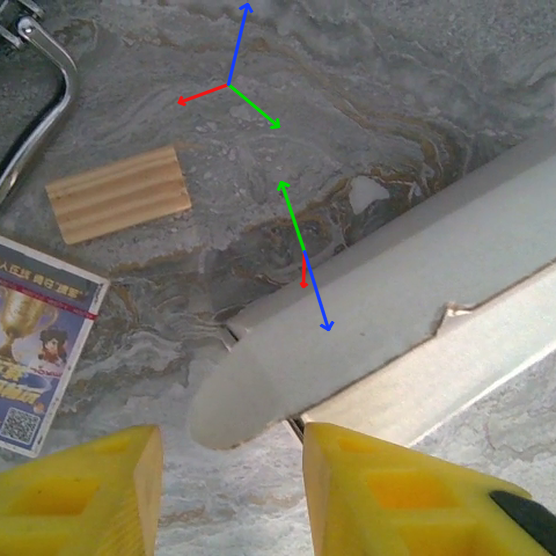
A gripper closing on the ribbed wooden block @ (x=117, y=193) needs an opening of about 3 cm.
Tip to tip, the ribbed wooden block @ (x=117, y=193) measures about 6 cm.
